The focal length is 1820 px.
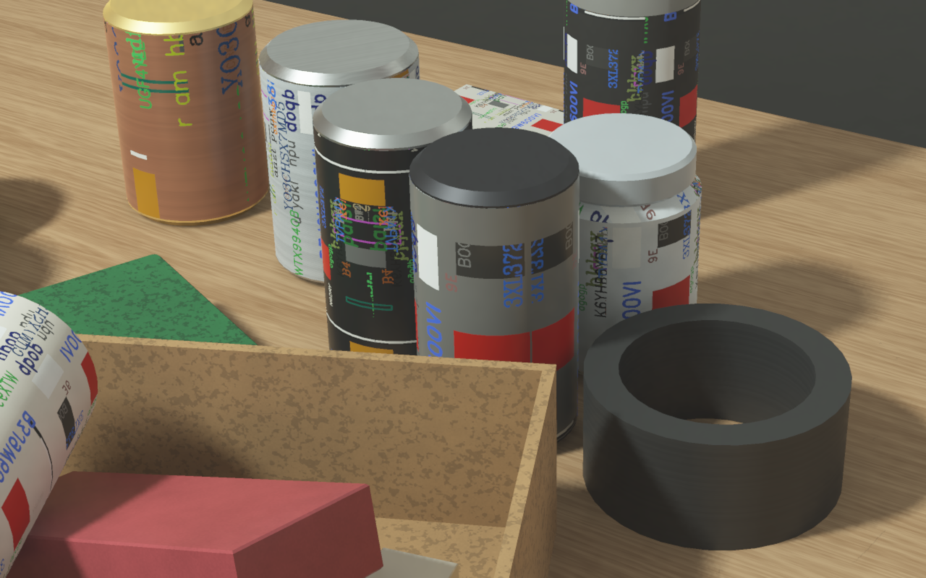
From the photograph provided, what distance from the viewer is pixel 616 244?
2.465ft

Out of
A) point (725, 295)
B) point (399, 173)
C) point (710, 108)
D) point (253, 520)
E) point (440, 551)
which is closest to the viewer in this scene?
point (253, 520)

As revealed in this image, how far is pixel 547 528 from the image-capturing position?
66.3 centimetres

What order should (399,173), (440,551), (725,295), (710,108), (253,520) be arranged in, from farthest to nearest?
(710,108) > (725,295) > (399,173) > (440,551) > (253,520)

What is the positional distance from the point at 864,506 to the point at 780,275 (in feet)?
0.604

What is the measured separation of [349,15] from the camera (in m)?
3.230

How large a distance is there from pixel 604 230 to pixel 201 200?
254 mm

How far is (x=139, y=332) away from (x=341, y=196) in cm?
10.6

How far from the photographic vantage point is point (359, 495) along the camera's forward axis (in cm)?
59.9

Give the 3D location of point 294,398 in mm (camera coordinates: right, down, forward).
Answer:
(-63, 41, 683)

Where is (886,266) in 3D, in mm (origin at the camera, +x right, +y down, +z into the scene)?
(203, -11, 873)

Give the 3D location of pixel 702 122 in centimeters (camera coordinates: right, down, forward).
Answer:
(13.4, -9.4, 102.2)

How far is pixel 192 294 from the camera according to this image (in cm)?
79.5

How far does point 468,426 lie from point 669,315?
4.48 inches

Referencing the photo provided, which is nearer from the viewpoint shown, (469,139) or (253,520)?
(253,520)

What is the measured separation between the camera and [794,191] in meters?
0.944

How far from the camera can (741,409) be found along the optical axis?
29.79 inches

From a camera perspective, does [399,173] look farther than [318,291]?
No

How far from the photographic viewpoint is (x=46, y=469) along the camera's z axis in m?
0.610

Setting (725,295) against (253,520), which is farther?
(725,295)

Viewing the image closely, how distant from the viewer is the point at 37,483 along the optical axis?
603 millimetres

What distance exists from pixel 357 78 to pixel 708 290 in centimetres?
19.3

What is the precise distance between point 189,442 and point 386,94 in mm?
170
